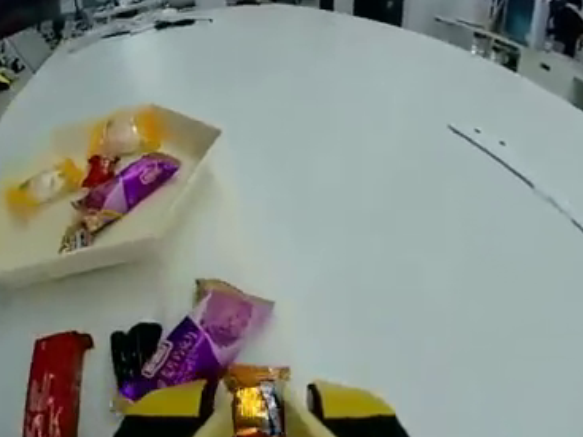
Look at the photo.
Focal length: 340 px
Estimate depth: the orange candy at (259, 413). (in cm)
Approx. 10.4 centimeters.

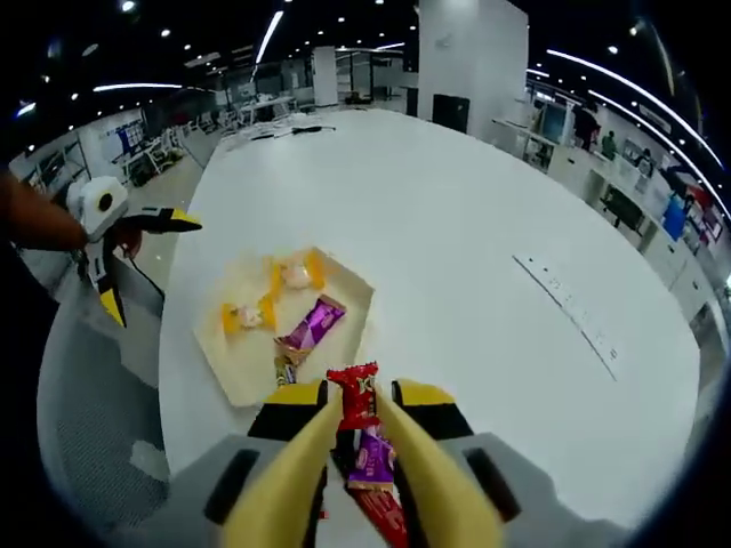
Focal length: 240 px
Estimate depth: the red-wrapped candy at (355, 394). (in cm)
Approx. 12.1 centimeters.

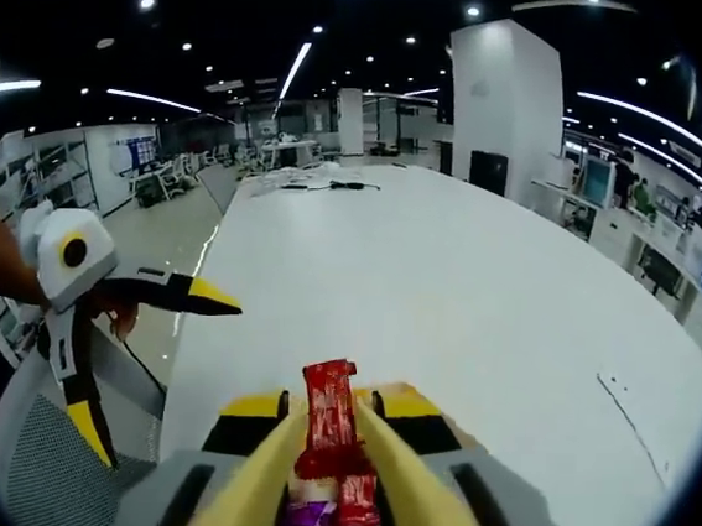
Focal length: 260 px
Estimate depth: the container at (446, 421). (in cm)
Approx. 7.7 centimeters.

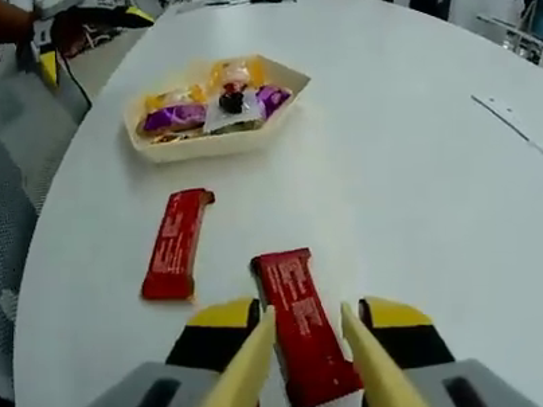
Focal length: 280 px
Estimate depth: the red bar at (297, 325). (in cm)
Approx. 13.8 centimeters.

